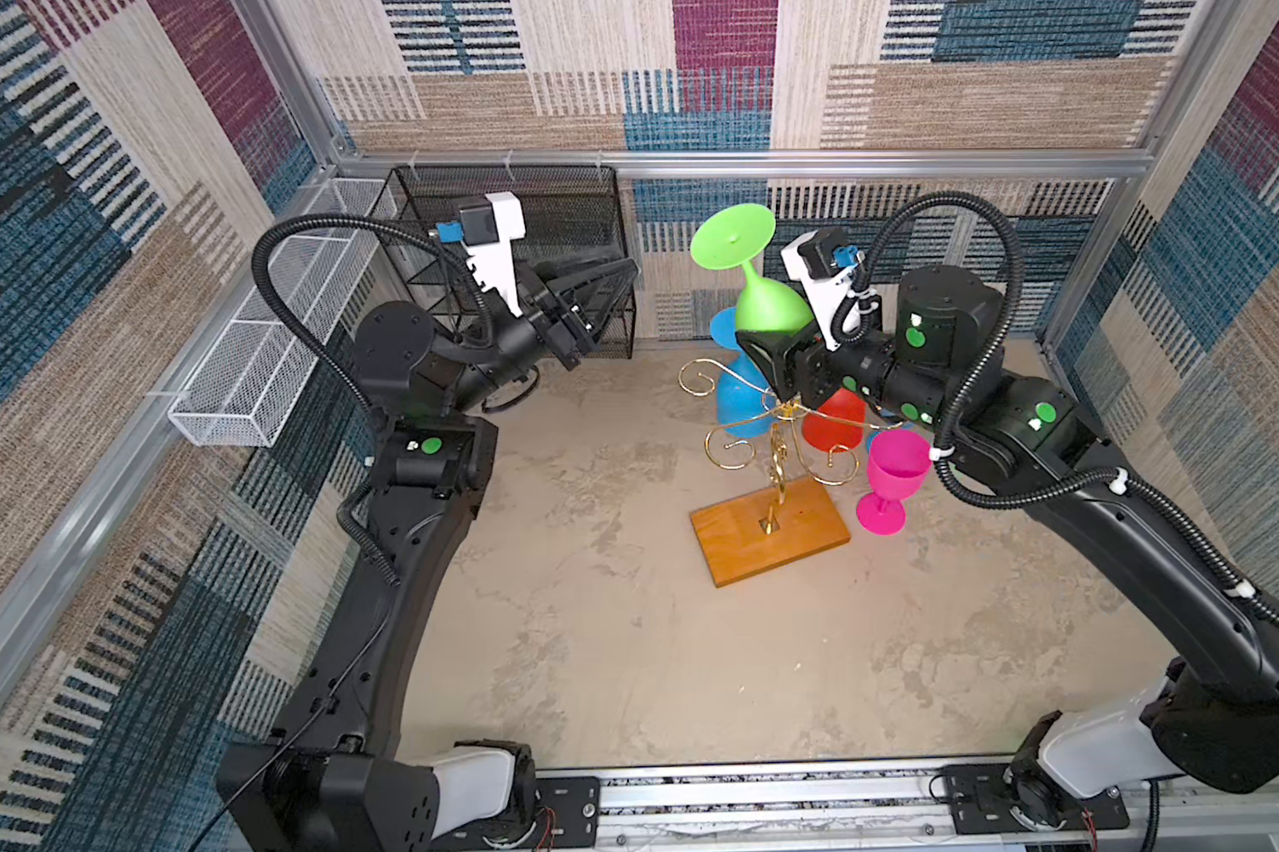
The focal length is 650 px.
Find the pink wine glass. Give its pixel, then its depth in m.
(880, 514), 0.985 m
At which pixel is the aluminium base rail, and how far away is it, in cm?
(883, 831), 74.0 cm
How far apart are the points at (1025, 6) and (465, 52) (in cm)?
71.9
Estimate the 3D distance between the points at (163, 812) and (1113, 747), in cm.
91.7
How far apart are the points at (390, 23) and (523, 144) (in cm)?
21.1
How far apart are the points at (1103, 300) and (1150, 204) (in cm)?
17.6
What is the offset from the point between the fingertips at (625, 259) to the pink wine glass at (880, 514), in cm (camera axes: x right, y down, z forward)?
32.9, 29.5, 41.2
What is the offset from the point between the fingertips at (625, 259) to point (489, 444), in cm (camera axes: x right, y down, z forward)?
-10.8, 16.2, -3.5
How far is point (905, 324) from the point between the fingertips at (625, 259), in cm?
25.5
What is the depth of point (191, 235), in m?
0.705
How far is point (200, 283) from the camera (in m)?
0.717
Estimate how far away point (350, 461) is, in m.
0.996
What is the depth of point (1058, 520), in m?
0.451
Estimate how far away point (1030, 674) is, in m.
0.847
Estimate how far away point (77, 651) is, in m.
0.572
